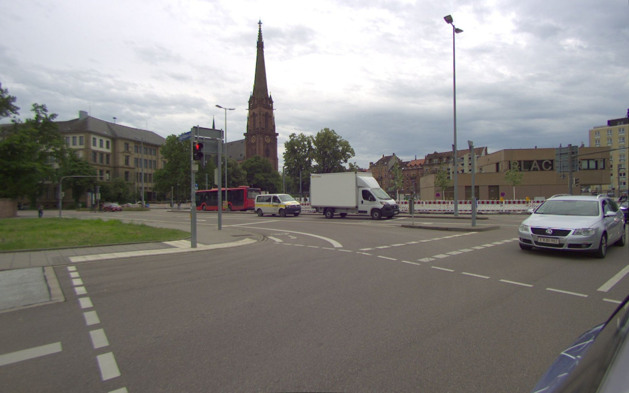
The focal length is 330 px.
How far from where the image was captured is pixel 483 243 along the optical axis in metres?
10.9

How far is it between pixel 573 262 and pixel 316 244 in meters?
6.46

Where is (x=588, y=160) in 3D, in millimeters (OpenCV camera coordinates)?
(36058, -3978, 42149)

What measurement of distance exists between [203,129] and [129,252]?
9.60m

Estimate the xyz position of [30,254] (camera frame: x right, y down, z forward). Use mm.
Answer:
(-7197, 1535, 8373)

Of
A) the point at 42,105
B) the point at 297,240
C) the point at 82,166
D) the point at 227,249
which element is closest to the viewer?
the point at 227,249

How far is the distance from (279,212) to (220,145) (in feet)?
38.1

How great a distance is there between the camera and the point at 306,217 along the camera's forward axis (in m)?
26.2

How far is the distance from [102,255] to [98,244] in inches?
90.4

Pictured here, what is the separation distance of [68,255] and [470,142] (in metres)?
15.0

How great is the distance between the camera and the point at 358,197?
22.5 meters

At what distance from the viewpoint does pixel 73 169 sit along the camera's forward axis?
7537 cm

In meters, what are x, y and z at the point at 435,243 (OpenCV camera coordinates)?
(3.87, 1.50, 10.06)

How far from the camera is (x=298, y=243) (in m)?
11.0

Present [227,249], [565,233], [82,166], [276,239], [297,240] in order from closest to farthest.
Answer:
[565,233] → [227,249] → [297,240] → [276,239] → [82,166]

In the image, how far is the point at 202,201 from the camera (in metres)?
45.6

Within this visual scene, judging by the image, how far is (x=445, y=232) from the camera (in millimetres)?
13381

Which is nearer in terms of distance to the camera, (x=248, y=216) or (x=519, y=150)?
(x=248, y=216)

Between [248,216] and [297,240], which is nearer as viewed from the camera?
[297,240]

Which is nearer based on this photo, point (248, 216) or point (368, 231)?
point (368, 231)

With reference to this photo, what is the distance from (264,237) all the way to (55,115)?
5075 cm

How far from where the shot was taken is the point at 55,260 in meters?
7.57

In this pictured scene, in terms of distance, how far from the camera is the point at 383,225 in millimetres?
17645
